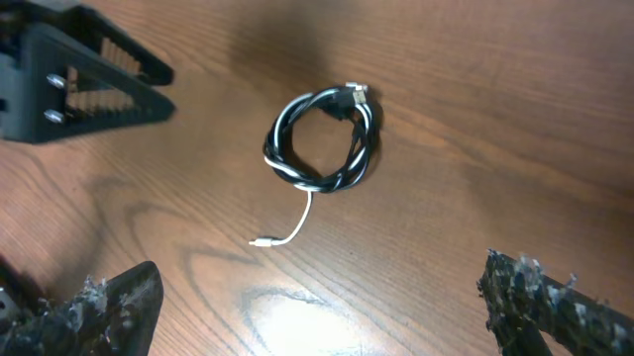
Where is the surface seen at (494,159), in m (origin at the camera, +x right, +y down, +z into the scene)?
(0.165, -0.015, 0.292)

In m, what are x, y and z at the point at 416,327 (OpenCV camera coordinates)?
(0.089, 0.132, 0.278)

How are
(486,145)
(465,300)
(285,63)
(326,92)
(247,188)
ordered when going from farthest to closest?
(285,63), (247,188), (326,92), (486,145), (465,300)

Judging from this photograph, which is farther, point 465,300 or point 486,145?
point 486,145

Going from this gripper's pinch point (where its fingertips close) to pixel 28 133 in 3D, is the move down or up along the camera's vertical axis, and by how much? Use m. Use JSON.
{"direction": "up", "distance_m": 0.058}

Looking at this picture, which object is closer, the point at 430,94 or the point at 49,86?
the point at 49,86

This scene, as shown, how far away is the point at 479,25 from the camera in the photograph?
1.082 ft

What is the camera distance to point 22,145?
1.792 feet

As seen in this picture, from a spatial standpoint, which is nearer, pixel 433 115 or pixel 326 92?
pixel 433 115

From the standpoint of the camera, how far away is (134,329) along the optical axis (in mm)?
84

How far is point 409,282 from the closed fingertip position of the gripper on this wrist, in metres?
0.221

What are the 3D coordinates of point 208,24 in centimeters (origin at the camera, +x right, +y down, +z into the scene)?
(-15.4, -22.3, 46.7)

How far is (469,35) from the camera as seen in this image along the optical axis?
0.331 meters

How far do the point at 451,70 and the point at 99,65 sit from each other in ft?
0.997

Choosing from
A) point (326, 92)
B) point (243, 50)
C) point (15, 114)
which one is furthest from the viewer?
point (243, 50)

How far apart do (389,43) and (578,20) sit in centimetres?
17.4

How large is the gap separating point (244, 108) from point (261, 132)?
44 millimetres

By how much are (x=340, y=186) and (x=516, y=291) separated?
0.801 feet

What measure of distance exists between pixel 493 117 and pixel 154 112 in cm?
29.0

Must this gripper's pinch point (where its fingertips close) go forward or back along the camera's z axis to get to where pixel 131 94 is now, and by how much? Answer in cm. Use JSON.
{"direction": "forward", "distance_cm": 10.2}

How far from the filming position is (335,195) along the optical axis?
1.096 feet

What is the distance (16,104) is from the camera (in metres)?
0.168

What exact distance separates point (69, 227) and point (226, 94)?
0.978 feet

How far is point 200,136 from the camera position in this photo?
1.364 feet

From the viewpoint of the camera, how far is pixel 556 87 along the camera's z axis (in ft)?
0.952

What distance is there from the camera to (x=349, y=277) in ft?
1.011

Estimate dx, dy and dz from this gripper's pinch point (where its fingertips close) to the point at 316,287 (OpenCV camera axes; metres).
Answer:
(0.003, 0.074, 0.221)
